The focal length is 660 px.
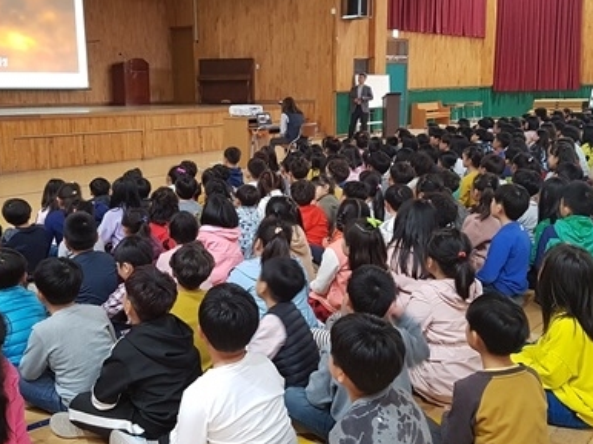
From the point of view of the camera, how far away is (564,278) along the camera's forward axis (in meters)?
2.12

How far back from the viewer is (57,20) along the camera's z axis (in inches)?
398

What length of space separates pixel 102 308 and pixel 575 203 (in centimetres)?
236

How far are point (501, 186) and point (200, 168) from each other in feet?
17.6

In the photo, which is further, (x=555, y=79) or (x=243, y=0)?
(x=555, y=79)

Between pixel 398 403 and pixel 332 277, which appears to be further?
pixel 332 277

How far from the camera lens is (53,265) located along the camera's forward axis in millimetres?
2156

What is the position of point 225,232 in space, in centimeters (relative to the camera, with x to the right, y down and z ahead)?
(-34, 5, 315)

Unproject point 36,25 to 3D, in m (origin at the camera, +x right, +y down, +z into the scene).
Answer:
(-3.99, -3.01, 9.83)

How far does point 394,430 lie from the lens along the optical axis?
145 cm

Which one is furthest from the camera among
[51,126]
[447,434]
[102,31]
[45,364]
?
[102,31]

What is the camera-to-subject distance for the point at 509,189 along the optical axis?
11.1 ft

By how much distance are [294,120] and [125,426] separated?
718 centimetres

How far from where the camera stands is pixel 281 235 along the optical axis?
8.70 feet

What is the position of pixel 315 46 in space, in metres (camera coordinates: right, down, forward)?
(0.33, -3.08, 11.56)

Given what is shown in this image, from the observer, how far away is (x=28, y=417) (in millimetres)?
2437

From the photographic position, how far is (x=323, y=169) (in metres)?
4.95

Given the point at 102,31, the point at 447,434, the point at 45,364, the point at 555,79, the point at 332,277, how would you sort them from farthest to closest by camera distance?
1. the point at 555,79
2. the point at 102,31
3. the point at 332,277
4. the point at 45,364
5. the point at 447,434

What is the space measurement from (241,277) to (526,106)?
14.1 m

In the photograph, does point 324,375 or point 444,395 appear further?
point 444,395

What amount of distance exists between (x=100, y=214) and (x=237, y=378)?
98.5 inches

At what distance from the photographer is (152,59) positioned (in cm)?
1307

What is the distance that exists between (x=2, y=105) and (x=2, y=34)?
1267 millimetres
